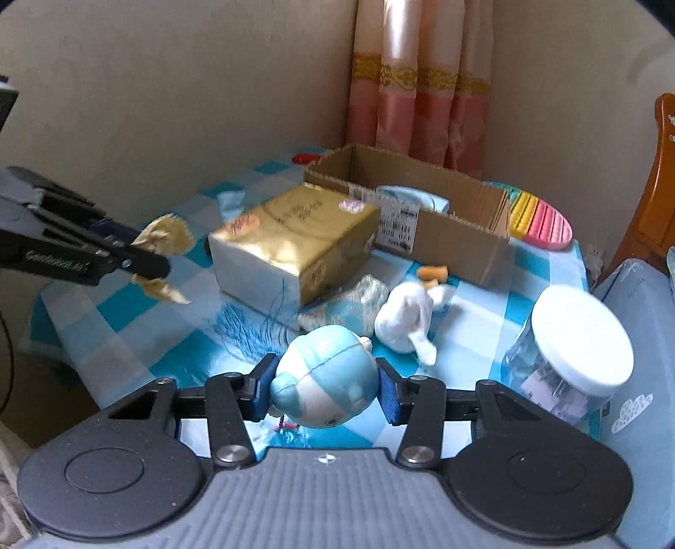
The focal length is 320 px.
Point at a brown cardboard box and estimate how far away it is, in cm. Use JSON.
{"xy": [467, 241], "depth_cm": 27.8}
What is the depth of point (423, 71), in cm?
53.2
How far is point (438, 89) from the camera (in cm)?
54.6
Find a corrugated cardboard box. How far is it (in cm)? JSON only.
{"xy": [298, 245], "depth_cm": 23.5}
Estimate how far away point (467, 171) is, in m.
0.926
